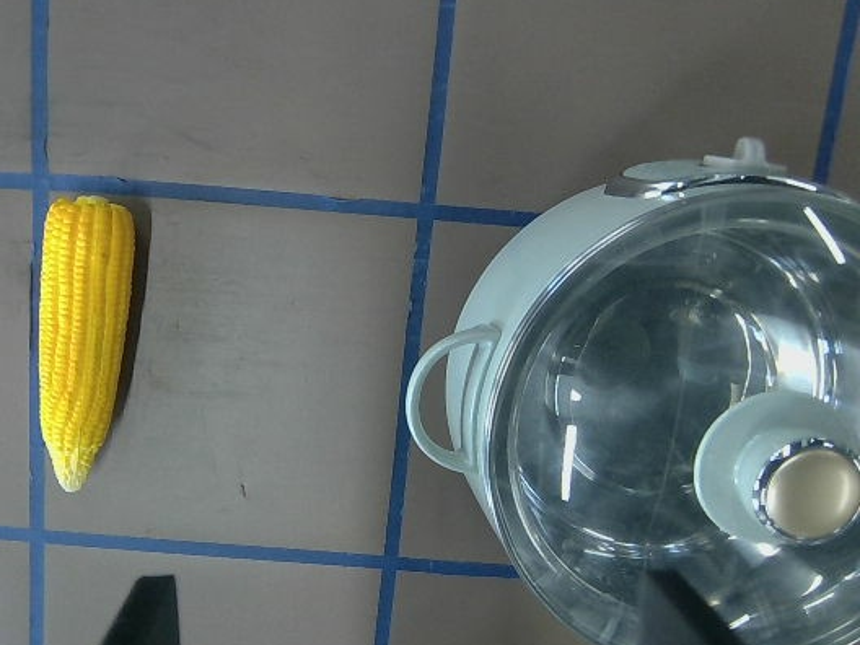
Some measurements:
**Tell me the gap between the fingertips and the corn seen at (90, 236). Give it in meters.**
The fingertips are 0.329 m from the corn.

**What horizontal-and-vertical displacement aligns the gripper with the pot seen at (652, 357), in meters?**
The move is 0.168 m to the right and 0.006 m up.

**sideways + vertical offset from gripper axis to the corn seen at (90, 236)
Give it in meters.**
The alignment correction needed for the corn seen at (90, 236) in the end effector's frame is 0.157 m to the left and 0.076 m up.

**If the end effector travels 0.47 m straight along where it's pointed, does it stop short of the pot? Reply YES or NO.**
NO

